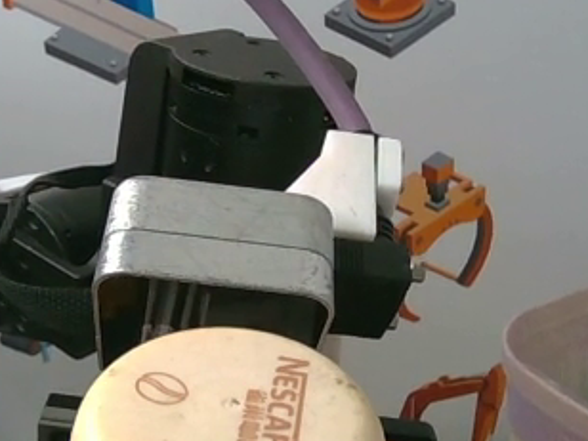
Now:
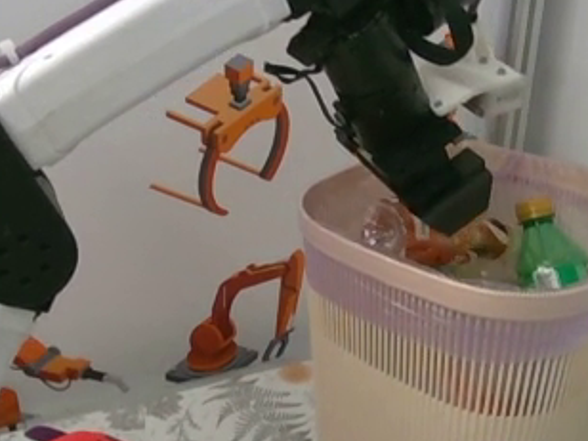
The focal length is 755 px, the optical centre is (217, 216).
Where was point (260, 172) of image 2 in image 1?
[458, 278]
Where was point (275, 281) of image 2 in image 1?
[471, 396]
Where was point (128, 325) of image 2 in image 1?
hidden
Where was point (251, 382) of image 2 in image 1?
out of view
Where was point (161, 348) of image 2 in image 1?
out of view
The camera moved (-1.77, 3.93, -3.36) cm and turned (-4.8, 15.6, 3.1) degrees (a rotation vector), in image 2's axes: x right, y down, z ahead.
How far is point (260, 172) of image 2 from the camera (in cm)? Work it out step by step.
Match in image 1: (458, 278)
Lens distortion: small
With the camera's turn undone = (458, 278) rotated by (4.8, -15.6, -3.1) degrees = (246, 206)
Shift in y = 206 - 172 = 34 px
Pixels from centre = 206 - 216 = -10 px
Depth = (focal length × move down - pixels from centre × move ahead) / shift = (755 × 3.93 - (-10) × (-3.36)) / 34 = (2967.15 - 33.6) / 34 = 2933.55 / 34 = 86.3 cm
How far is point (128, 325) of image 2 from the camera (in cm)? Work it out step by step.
Match in image 1: hidden, so can't triangulate
Depth by eye ≈ 90.3 cm
